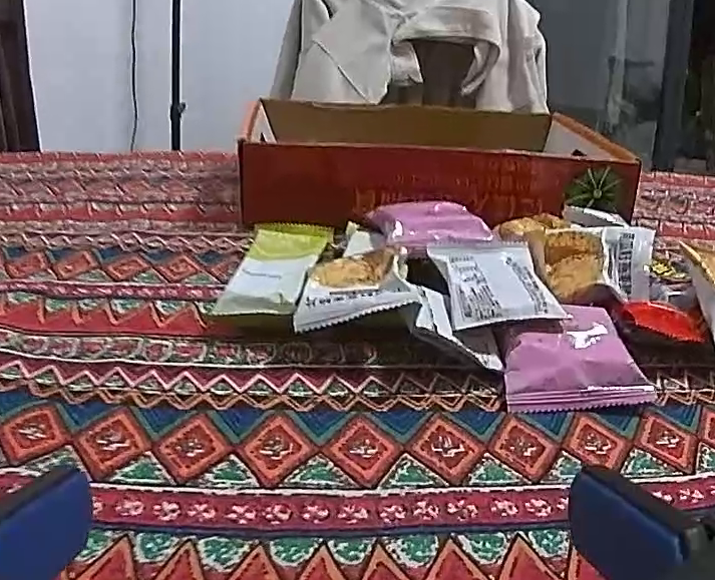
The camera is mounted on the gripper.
Input: which of the point at <260, 451> and the red cardboard box at <434, 172> does the camera see from farther away
Output: It's the red cardboard box at <434, 172>.
Input: Guess how far the point at <506, 428> is from the lens. (in centimeters)
Output: The point at <506, 428> sits about 33.4 cm away.
Input: Give me the difference in range between the point at <102, 6> and the point at <329, 525>, the first being farther. (in centimeters)
Output: About 135.4 cm.
Input: Estimate the camera's range to the point at <259, 267>. (in centimeters)
Output: The depth is 44.1 cm.
Input: depth of the point at <179, 518>
(in centimeters)
Output: It's 26.4 cm away.
Input: What is the distance between the camera and the point at <530, 27> in centimeters?
Output: Approximately 139.3 cm.
